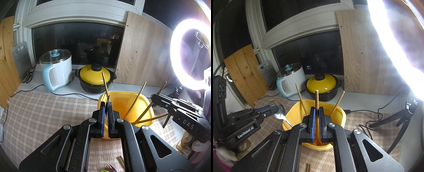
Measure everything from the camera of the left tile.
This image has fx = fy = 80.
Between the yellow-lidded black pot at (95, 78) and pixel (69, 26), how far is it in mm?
Somewhere around 347 mm.
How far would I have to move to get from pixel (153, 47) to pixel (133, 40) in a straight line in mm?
Around 134 mm, point to point.
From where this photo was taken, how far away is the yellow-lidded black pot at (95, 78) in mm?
Close to 333 mm.
